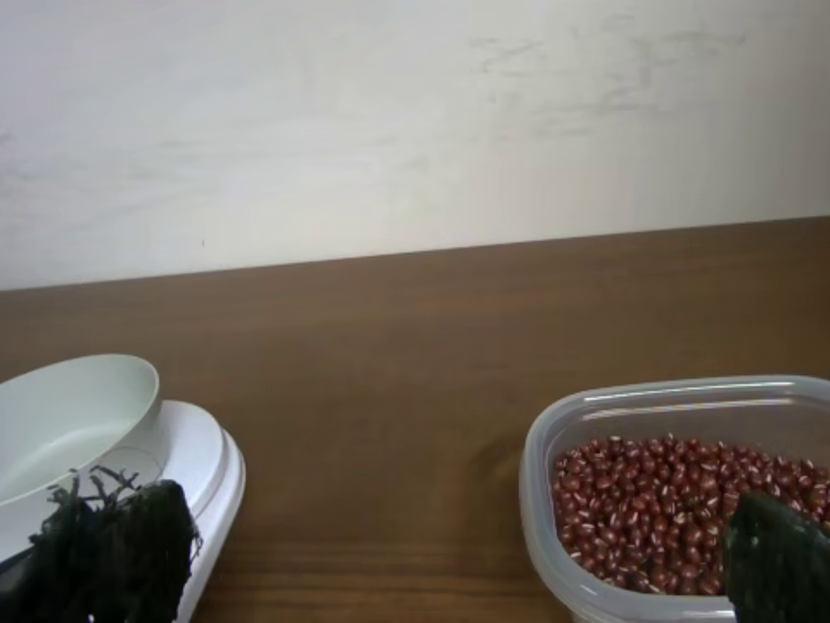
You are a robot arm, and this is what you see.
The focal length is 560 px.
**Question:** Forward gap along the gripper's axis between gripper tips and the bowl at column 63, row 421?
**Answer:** 20.0 centimeters

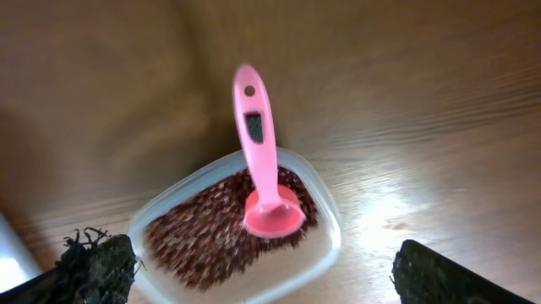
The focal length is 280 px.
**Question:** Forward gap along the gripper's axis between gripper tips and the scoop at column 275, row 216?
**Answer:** 10.5 centimeters

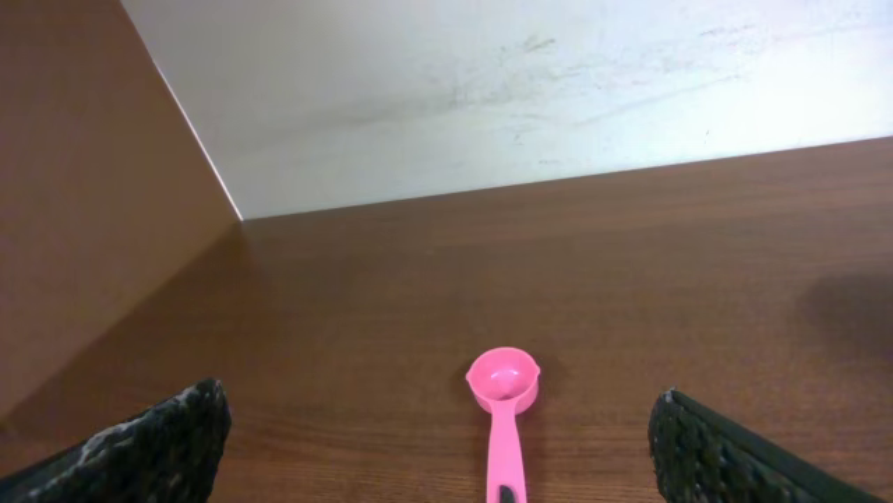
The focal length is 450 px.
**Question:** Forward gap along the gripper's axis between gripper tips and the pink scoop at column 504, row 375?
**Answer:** 17.4 centimeters

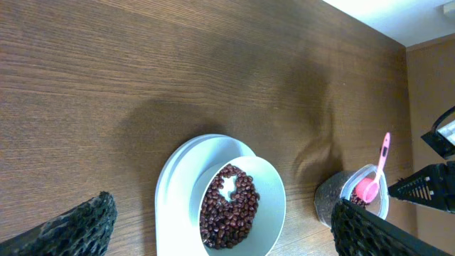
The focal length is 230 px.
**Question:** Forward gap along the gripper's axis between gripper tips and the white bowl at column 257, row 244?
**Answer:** 10.9 centimeters

